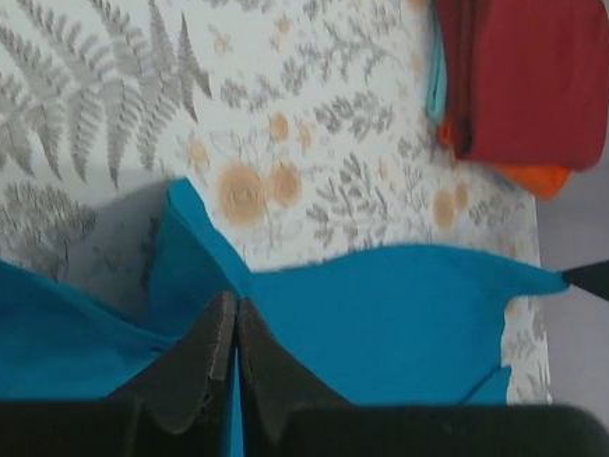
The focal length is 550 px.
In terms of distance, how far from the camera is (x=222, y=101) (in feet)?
1.071

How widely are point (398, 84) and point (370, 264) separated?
0.524 feet

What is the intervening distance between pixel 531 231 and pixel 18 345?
637 mm

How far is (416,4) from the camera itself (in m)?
0.510

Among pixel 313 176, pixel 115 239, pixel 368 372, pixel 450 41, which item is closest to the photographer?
pixel 115 239

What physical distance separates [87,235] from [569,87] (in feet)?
1.657

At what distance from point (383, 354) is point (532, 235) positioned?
14.17 inches

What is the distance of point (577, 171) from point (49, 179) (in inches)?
22.54

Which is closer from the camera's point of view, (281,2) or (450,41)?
(281,2)

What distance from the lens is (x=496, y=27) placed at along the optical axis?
0.494m

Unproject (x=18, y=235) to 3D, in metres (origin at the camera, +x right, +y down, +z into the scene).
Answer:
(-0.127, 0.003, 0.231)

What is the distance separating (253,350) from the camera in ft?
0.323

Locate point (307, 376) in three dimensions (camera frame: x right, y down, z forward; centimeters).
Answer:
(0.0, 2.4, 8.8)

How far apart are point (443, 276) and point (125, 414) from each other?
19.79 inches

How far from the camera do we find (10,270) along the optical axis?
0.215 meters

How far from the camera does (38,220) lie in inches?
9.36

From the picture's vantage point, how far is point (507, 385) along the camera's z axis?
61.7cm

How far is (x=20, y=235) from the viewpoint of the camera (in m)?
0.231

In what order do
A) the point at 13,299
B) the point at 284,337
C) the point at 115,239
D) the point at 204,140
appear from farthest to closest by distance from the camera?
the point at 284,337 > the point at 204,140 > the point at 115,239 > the point at 13,299

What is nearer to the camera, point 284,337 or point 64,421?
point 64,421

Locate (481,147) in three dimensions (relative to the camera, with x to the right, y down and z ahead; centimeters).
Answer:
(15.2, -7.0, 49.8)

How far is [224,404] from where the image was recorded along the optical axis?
0.264 ft
